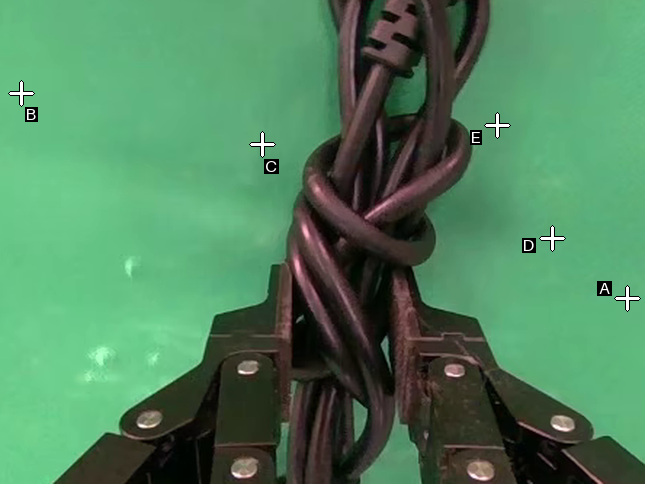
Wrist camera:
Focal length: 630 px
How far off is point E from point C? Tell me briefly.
Between point C and point E, the distance is 0.071 metres.
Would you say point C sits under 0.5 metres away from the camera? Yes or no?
Yes.
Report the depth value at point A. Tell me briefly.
Looking through the camera, point A is about 0.202 metres away.
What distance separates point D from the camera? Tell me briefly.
From where the picture was taken, point D is about 0.200 metres away.
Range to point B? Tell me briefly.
The camera is separated from point B by 0.194 metres.
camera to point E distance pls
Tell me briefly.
Measured from the camera, point E is 0.195 metres away.
